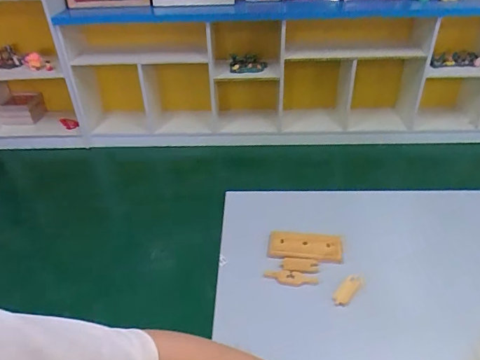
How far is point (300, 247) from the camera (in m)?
0.70
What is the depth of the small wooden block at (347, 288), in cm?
64.0
